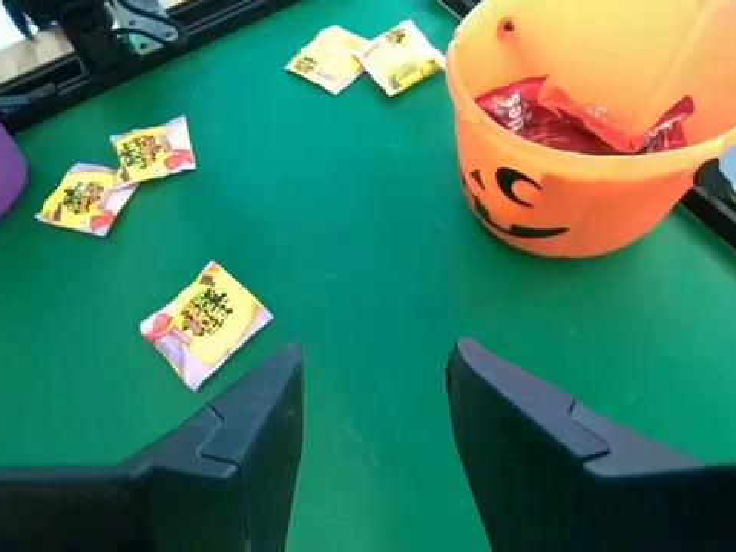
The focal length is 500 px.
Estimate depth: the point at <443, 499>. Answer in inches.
Approximately 12.4 inches.
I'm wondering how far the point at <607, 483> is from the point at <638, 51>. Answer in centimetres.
Just about 39.3 centimetres.
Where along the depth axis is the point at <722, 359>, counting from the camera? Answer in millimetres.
Roughly 343 millimetres from the viewpoint.
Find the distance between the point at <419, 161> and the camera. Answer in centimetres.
It's 45.2 centimetres away.
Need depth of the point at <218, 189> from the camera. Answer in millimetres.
Somewhere near 461 millimetres.
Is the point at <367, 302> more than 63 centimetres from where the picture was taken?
no
